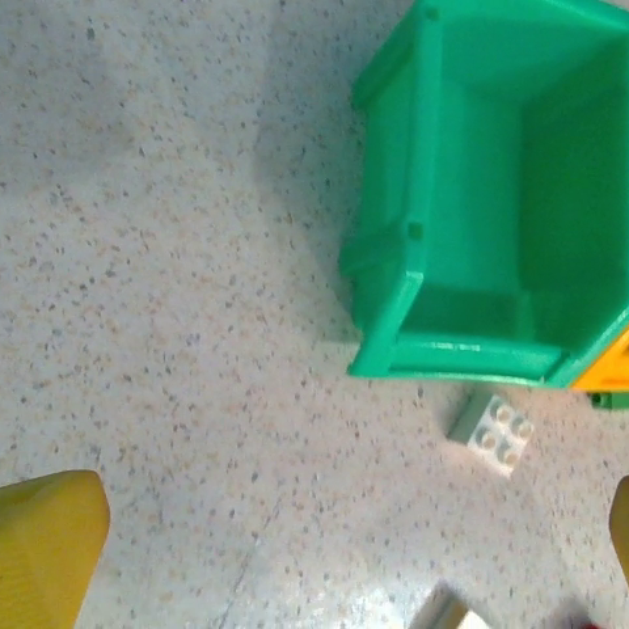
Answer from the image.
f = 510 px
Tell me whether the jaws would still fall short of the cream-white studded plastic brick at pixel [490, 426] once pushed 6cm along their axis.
yes
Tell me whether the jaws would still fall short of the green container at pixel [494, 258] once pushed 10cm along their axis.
yes
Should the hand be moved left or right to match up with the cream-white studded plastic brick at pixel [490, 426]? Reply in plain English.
Easy: right.
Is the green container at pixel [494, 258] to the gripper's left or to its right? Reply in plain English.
Hmm, right.
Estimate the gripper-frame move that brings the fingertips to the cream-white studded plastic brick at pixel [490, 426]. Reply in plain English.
The gripper should go 6.9cm to the right, 10.0cm down and 14.3cm forward.
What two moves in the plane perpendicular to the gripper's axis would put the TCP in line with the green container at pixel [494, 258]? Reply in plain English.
To line the gripper up with the green container at pixel [494, 258] in its own frame, it should move 7.8cm to the right and 3.2cm down.
